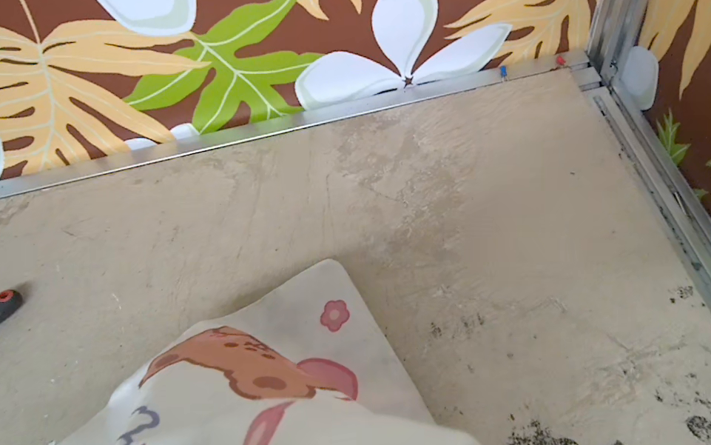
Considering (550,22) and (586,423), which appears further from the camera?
(550,22)

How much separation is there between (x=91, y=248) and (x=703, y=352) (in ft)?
1.63

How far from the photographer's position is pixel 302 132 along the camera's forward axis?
0.50 metres

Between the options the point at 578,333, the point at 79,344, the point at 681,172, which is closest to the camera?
the point at 578,333

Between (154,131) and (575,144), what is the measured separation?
418 mm

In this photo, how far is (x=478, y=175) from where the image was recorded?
0.44 metres

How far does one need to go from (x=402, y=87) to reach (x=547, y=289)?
26.9 cm

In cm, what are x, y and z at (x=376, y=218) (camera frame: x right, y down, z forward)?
(2.1, -0.3, 43.3)

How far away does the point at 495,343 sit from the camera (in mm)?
358

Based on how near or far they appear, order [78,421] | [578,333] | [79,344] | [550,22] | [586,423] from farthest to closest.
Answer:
[550,22] → [79,344] → [78,421] → [578,333] → [586,423]

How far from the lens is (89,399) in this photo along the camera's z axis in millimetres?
389

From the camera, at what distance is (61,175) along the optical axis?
0.53 m

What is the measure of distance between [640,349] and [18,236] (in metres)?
0.53

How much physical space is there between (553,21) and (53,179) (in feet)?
1.72

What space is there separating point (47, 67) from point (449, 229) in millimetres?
368

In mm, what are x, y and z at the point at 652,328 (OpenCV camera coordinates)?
(221, 74, 343)

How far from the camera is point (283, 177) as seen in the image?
1.554 feet

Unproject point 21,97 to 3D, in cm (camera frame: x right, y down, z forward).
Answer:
(-29.0, -10.2, 48.8)

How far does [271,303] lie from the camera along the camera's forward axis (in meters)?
0.40

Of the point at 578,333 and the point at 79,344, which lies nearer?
the point at 578,333

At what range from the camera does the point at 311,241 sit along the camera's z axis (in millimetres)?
432

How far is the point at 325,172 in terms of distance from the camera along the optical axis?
470 mm
